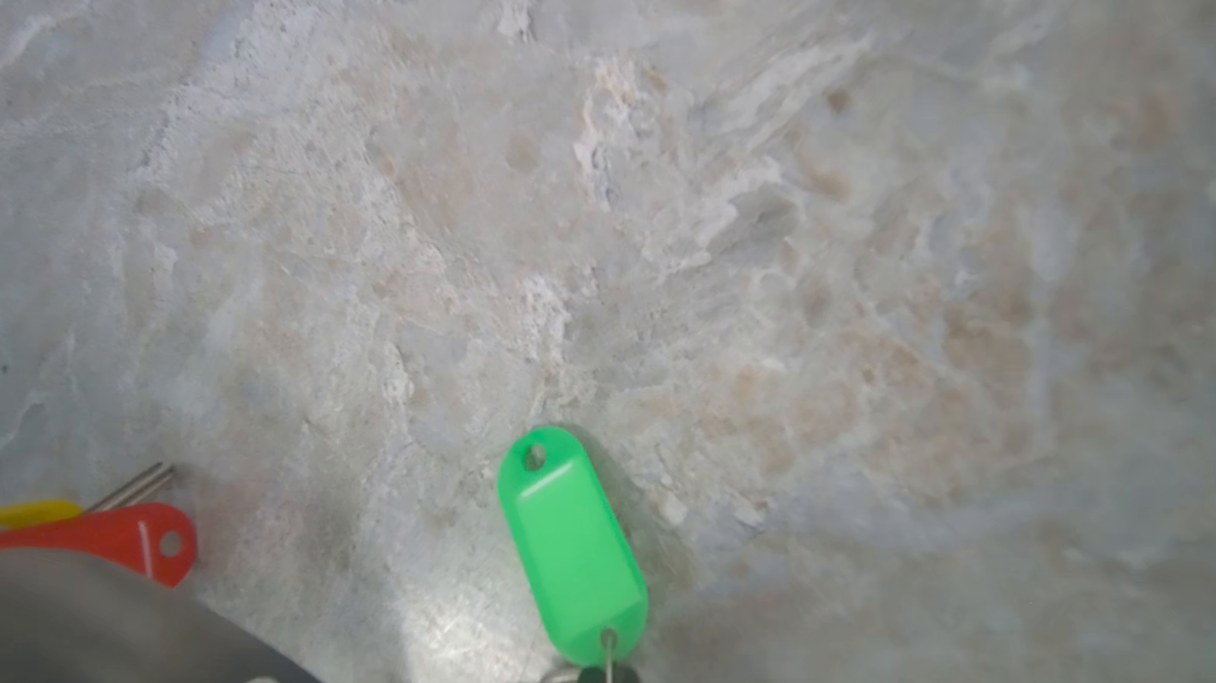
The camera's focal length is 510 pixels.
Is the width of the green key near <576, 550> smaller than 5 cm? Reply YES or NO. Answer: YES
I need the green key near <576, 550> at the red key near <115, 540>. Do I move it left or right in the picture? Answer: left
